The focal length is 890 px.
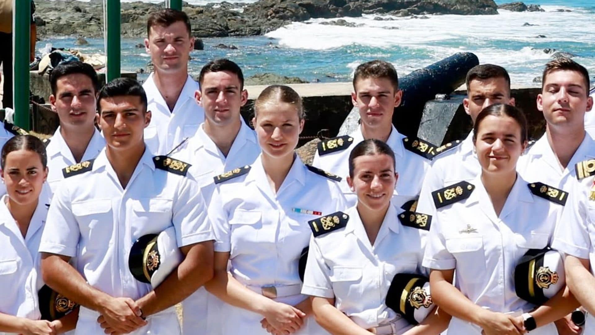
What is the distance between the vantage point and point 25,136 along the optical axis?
3.92 m

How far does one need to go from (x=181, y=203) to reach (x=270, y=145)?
47 cm

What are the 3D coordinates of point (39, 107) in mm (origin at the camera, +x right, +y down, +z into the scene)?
(-2894, -668, 10016)

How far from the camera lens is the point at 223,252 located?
3.77m

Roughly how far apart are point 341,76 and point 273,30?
7219mm

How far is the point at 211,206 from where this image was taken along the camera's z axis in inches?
152

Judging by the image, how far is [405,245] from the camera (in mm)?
3584

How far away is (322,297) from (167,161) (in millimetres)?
850

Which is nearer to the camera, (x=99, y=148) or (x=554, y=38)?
(x=99, y=148)

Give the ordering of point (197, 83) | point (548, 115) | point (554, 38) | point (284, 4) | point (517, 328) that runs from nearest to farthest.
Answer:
point (517, 328) → point (548, 115) → point (197, 83) → point (554, 38) → point (284, 4)

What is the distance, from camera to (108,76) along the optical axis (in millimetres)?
7301

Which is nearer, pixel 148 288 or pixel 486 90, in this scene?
pixel 148 288

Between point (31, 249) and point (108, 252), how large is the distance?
412 millimetres

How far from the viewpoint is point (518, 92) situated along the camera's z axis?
828 cm

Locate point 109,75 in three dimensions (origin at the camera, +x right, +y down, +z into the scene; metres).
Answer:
(-1.54, -0.75, 7.31)

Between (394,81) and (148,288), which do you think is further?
(394,81)

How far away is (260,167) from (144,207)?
58 centimetres

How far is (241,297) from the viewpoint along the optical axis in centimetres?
367

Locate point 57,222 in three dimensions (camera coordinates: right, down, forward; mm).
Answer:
(-959, 220, 3570)

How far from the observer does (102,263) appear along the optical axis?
11.7 feet

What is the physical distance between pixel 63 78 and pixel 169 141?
2.18 feet

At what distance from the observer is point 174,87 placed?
4.92 m

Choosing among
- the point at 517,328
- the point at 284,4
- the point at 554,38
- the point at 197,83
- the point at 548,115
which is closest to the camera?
the point at 517,328
